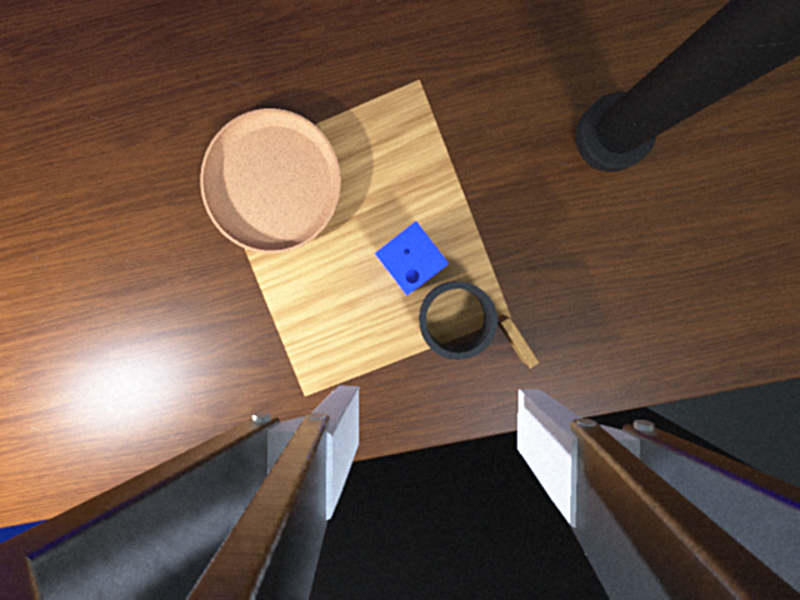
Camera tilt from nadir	4°
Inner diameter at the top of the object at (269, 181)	7 inches
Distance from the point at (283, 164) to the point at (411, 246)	8 inches
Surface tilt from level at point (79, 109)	0°
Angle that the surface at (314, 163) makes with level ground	0°
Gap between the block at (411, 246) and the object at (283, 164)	3 inches
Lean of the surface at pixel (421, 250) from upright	90°
